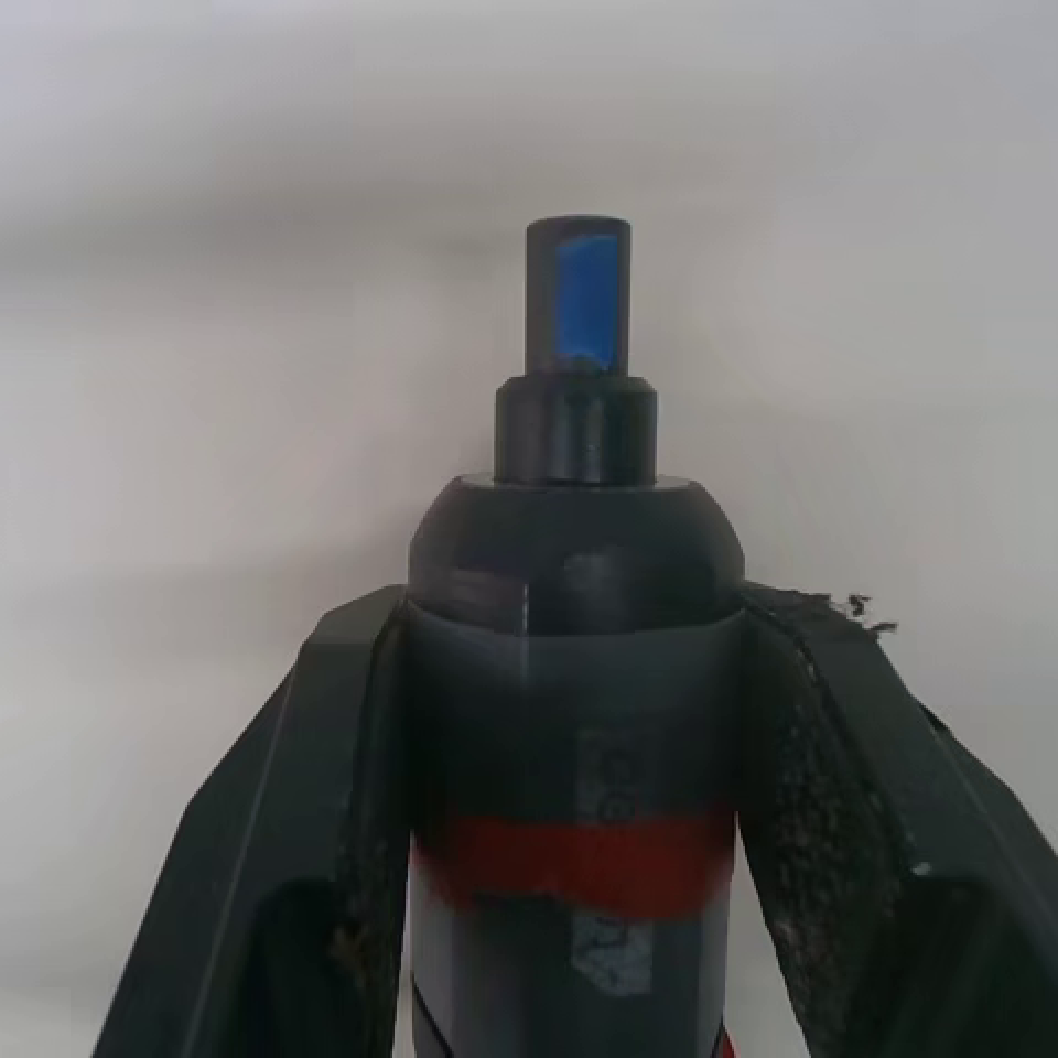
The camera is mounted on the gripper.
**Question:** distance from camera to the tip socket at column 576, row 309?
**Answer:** 8 cm

